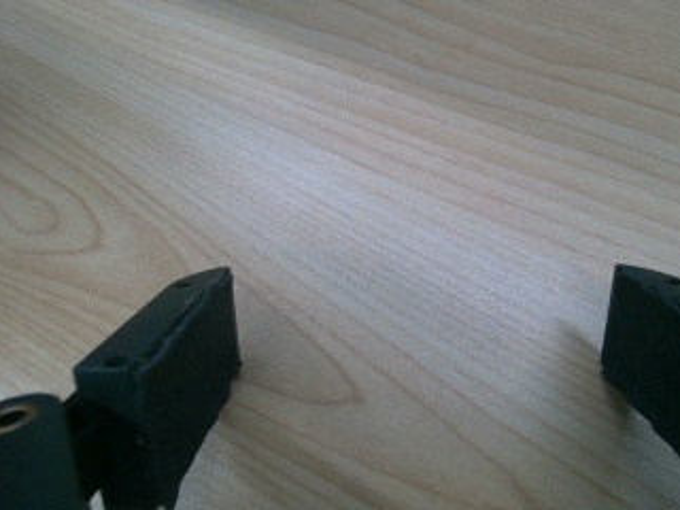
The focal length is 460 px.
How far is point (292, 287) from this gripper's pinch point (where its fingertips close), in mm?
30

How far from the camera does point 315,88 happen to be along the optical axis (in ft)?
0.478

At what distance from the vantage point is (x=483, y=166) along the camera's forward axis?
0.415 ft

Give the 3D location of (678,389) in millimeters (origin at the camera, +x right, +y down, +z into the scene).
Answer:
(51, 20, 65)

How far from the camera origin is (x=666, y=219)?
0.114 m

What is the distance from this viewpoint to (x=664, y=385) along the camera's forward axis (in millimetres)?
68

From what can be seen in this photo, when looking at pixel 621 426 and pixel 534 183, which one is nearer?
pixel 621 426

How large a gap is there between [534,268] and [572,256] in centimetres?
1.1

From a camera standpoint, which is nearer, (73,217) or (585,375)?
(585,375)

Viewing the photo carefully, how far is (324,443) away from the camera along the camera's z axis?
0.311ft

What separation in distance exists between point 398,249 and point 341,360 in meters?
0.031

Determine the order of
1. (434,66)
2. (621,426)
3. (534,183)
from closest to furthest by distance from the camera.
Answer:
(621,426) < (534,183) < (434,66)

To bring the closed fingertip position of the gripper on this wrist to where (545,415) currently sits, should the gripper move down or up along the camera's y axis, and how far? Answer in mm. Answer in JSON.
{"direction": "down", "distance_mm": 27}

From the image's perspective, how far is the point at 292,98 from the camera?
0.472 ft

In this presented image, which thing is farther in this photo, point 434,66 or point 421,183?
point 434,66

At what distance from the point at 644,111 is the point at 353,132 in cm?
8.9

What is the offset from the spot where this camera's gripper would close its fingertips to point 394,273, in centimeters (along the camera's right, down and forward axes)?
(-0.5, -0.2, 0.1)

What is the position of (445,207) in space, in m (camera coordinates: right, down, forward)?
(0.028, -0.013, 0.121)

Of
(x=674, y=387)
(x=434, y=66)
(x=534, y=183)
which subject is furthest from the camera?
(x=434, y=66)

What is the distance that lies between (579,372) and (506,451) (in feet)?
0.079

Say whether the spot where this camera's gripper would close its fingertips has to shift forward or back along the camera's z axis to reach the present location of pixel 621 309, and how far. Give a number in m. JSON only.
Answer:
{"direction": "back", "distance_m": 0.034}

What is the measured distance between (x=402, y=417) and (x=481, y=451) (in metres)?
0.017

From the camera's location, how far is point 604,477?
8.7cm

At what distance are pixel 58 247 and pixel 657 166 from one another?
162 mm

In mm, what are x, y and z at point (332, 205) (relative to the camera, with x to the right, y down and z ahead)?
(-2, -13, 123)

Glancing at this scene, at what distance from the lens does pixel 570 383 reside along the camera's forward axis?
9.6 centimetres

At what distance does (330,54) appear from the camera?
153 millimetres
